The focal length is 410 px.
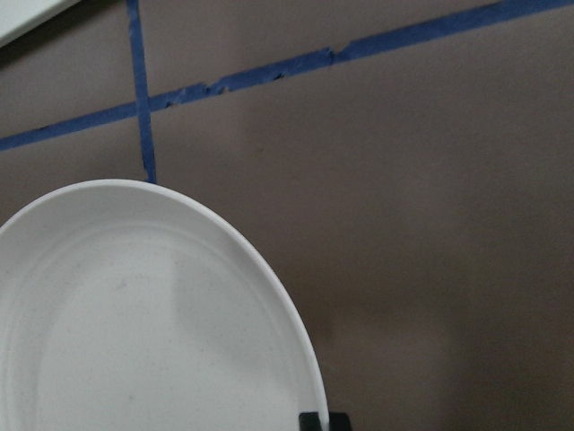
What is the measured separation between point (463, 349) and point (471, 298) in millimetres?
25

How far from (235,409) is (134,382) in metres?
0.056

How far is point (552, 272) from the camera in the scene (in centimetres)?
18.0

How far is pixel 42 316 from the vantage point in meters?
0.223

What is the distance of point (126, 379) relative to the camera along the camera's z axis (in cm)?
20.9

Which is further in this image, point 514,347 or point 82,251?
point 82,251

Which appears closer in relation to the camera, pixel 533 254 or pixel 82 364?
pixel 533 254

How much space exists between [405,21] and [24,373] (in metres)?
0.272

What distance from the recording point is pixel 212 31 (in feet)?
0.802

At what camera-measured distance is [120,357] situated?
0.210 meters

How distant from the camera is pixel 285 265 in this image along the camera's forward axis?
0.229 m

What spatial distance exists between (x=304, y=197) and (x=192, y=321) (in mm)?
86

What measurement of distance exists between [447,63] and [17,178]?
30.8 cm

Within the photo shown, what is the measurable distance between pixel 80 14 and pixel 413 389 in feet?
1.029

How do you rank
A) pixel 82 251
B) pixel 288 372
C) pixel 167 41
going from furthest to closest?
pixel 167 41
pixel 82 251
pixel 288 372

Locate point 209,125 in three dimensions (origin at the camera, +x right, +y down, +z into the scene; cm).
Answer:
(-4.7, -5.3, 24.7)

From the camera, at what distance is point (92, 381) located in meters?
0.216

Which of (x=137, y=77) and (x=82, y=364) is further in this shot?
(x=137, y=77)

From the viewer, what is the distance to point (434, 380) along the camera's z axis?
0.200 metres

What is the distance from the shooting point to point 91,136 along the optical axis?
0.285m

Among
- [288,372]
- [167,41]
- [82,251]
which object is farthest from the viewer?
[167,41]

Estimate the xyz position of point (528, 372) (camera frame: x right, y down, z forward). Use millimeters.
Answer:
(107, 70, 184)

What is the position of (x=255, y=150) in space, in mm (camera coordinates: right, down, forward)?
(-19, -36, 235)
